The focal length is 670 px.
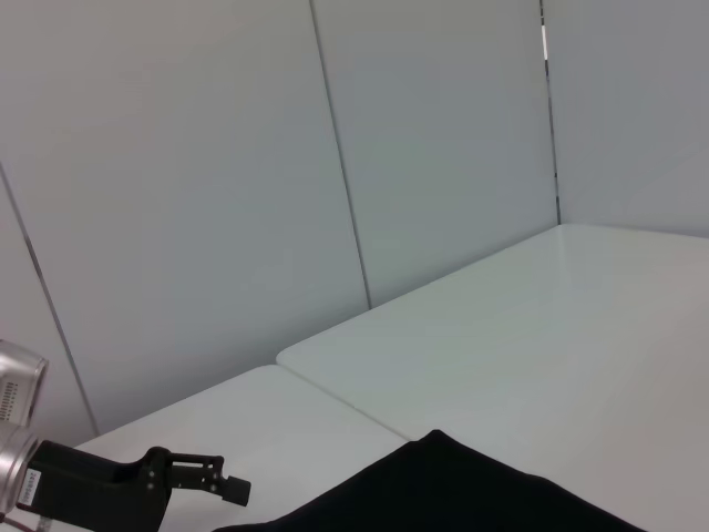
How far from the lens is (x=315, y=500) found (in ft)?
1.835

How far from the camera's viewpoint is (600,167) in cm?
102.7

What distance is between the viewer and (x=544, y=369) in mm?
697

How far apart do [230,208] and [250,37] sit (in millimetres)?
204

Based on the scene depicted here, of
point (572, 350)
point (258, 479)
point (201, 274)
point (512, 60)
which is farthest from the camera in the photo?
point (512, 60)

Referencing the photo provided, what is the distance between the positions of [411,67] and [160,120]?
34.5 centimetres

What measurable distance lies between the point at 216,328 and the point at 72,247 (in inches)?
7.86

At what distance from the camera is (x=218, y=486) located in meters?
0.480

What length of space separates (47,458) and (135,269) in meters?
0.380

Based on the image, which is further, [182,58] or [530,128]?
[530,128]

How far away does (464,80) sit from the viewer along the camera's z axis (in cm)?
95.8

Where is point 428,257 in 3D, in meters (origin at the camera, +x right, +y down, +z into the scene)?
(0.100, -0.015, 1.000)

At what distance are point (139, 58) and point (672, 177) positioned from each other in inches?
28.22

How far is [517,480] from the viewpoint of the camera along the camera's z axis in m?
0.537

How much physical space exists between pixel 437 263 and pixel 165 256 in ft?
1.327

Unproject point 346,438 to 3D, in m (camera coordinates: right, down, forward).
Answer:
(-0.014, 0.164, 0.647)

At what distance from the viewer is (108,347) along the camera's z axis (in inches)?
31.49

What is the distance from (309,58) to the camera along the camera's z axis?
2.736 feet

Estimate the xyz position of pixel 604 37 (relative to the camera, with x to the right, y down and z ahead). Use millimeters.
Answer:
(339, -322, 945)

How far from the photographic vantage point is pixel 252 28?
2.596 ft

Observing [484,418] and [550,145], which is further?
[550,145]

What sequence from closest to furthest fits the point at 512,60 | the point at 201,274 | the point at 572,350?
the point at 572,350, the point at 201,274, the point at 512,60

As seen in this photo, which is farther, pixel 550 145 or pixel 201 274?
pixel 550 145
